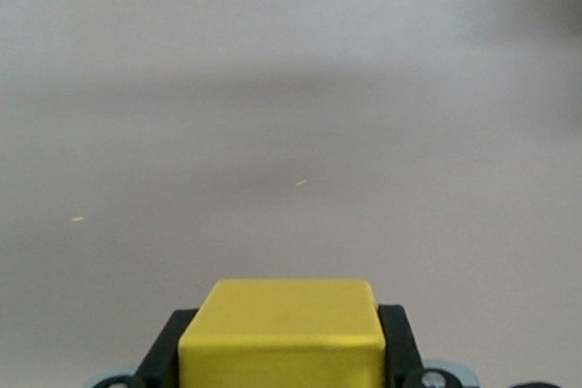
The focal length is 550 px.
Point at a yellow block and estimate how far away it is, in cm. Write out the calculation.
Location: (279, 338)
Edge pixels: (179, 374), (384, 374)
Span in the image = 384 - 179 = 205 px
Actual span ≈ 4.9 cm
Distance from the camera = focal length * actual span / span in the image = 550 * 4.9 / 205 = 13.1 cm
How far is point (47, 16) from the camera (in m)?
0.548
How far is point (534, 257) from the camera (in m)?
0.580
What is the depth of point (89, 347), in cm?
61.8
